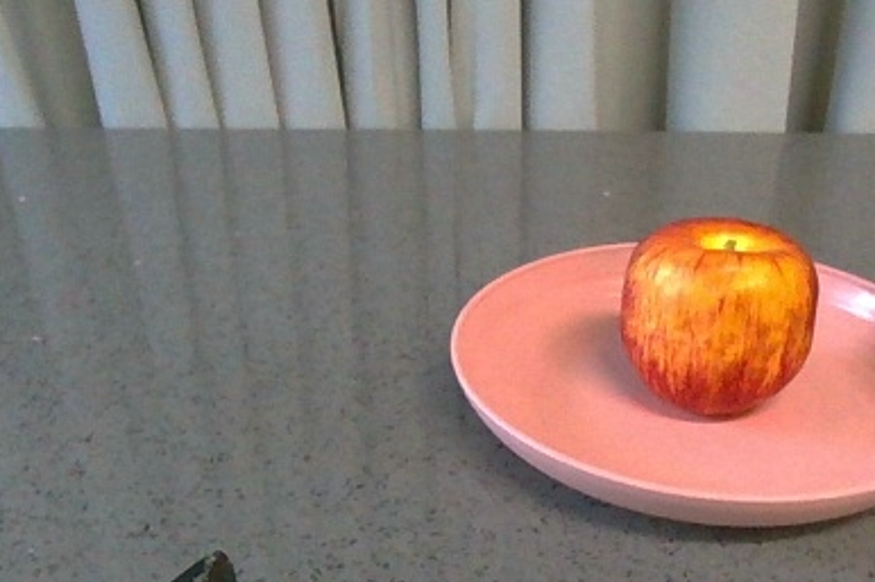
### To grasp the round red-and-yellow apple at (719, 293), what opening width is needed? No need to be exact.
About 6 cm.

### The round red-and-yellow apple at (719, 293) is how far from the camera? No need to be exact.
About 29 cm.

